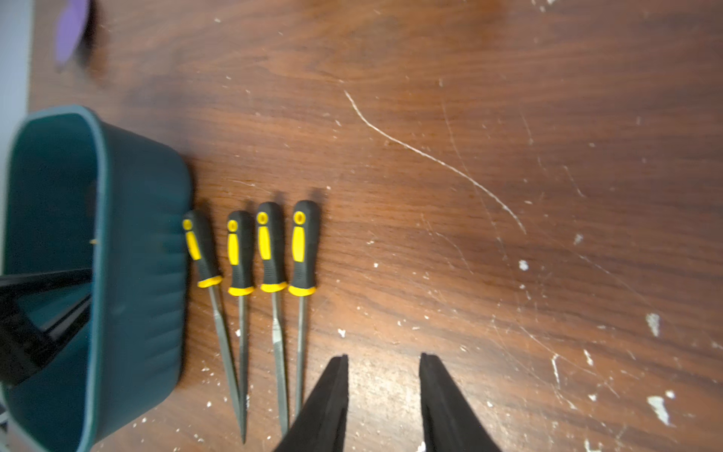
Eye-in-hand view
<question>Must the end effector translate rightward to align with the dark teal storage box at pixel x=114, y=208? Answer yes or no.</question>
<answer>no</answer>
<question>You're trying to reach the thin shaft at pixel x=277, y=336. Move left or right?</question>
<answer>left</answer>
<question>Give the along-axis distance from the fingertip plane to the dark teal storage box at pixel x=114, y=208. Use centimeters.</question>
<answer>10 centimeters</answer>
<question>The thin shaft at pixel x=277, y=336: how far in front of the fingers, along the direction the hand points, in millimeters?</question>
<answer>76 millimeters</answer>
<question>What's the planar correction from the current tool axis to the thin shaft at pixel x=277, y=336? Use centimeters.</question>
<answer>8 centimeters left / 7 centimeters down</answer>
